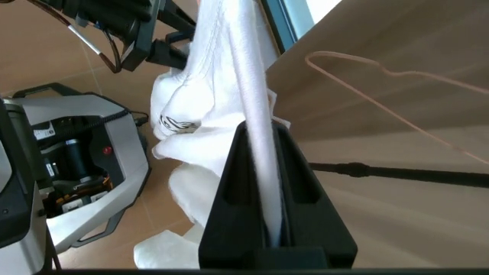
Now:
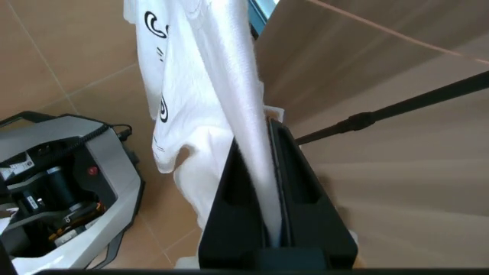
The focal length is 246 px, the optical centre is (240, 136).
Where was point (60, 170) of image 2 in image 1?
[77, 143]
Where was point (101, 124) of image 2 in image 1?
[122, 108]
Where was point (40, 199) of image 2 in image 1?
[55, 167]
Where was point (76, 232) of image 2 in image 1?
[82, 202]
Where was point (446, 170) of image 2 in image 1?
[423, 223]
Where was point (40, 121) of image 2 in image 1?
[67, 95]
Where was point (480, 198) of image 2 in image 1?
[445, 254]
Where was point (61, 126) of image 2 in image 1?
[85, 103]
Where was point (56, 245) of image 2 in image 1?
[63, 210]
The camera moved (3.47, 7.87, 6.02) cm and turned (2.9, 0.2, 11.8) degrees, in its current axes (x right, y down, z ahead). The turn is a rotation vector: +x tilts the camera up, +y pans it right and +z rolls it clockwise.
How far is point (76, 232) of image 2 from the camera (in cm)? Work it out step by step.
Same point in image 1: (82, 202)
Lens distortion: small
With the camera's turn undone = (82, 202) rotated by (-2.9, -0.2, -11.8) degrees = (96, 248)
Shift in x = 96 - 76 = 20 px
Pixels from centre = 96 - 240 = -144 px
Depth = (focal length × move right - pixels from centre × move ahead) / shift = (246 × 3.47 - (-144) × 6.02) / 20 = (853.62 - (-866.88)) / 20 = 1720.5 / 20 = 86.0 cm
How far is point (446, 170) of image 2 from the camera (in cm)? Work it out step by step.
Same point in image 1: (423, 223)
Lens distortion: too large to triangulate
Depth by eye ≈ 58.1 cm
